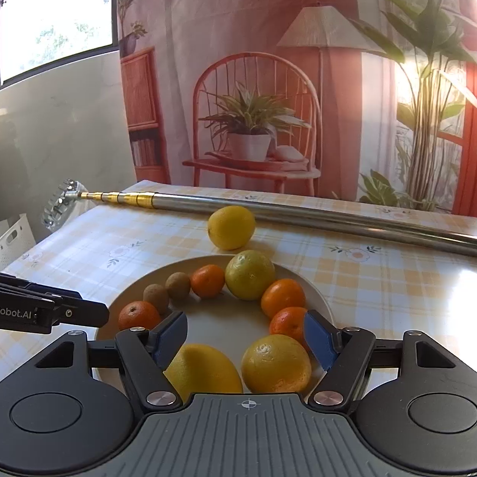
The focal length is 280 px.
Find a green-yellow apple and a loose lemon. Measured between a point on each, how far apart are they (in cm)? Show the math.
Green-yellow apple: at (249, 274), depth: about 25.1 cm
Loose lemon: at (231, 227), depth: about 33.7 cm
Difference in the image plane: about 5.2 cm
Depth difference = 33.7 - 25.1 = 8.6 cm
Distance = sqrt(difference in the image plane^2 + depth difference^2) = sqrt(5.2^2 + 8.6^2) = 10.0 cm
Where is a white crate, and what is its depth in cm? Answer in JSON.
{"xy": [4, 242], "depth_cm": 84.6}
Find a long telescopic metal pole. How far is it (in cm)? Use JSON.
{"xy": [334, 216], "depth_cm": 37.3}
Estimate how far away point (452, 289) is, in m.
0.258
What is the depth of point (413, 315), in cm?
23.9
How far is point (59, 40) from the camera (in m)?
0.968
